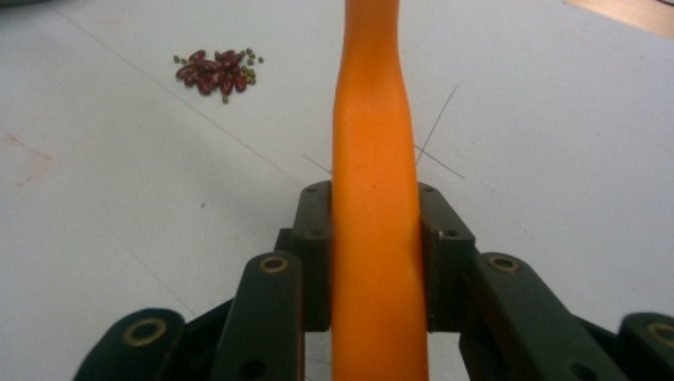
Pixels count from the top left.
Prompt: Check the photo: how much farther is the point at (536, 205) than the point at (420, 307) (cm)?
Response: 13.2

Prompt: What is the distance between the point at (614, 221) and the point at (646, 126), measured point to point (cm)?
Response: 9.0

Prompt: How far off is the point at (256, 108) from whoever took this picture (cm)?
Response: 24.3

Prompt: is the camera less than 5 cm away from the point at (374, 210)
Response: no

Prompt: If I'm looking through this camera, how far away is the point at (285, 169) (cm)?
Response: 22.0

Prompt: distance camera the point at (614, 221)
(in cm)
Response: 20.6

Prompt: The point at (646, 126) — depth (cm)?
Response: 24.2

